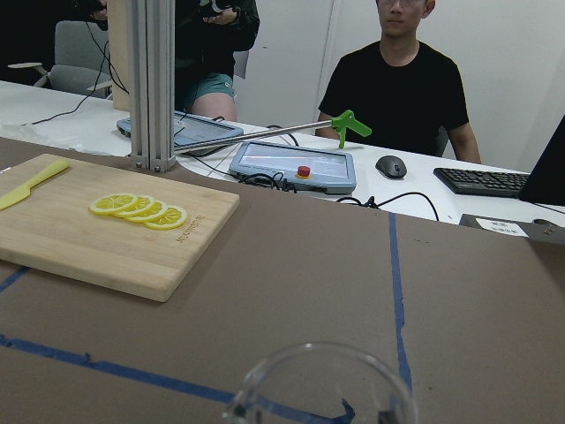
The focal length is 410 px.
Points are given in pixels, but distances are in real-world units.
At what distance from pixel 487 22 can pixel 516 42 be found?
0.193 metres

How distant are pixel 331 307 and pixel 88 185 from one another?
1.247ft

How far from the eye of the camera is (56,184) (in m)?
0.568

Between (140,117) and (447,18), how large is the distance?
2.127 metres

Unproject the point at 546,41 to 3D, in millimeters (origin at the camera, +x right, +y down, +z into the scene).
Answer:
(1414, -906, 2180)

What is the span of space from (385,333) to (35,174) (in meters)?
0.517

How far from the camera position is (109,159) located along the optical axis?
692 mm

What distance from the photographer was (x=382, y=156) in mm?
1239

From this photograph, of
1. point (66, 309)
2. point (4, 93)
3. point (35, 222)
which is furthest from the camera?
point (4, 93)

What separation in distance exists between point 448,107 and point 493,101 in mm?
1089

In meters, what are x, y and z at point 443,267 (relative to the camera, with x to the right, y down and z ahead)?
(0.210, 0.074, 0.536)

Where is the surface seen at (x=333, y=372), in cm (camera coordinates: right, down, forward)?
(4.4, 14.3, 36.0)

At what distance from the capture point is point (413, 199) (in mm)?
981

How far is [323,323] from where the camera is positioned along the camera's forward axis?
41.4 centimetres

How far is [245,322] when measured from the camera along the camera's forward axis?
401 mm

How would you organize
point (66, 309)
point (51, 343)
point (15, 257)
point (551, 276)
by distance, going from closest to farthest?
point (51, 343)
point (66, 309)
point (15, 257)
point (551, 276)

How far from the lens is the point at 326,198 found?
0.910 m

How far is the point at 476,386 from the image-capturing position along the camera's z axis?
0.366 metres

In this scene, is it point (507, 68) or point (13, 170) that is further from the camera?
point (507, 68)

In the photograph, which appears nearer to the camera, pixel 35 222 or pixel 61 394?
pixel 61 394

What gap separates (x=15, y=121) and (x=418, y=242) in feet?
3.658

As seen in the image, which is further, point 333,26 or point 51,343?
point 333,26

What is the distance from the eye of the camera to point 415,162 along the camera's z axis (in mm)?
1224
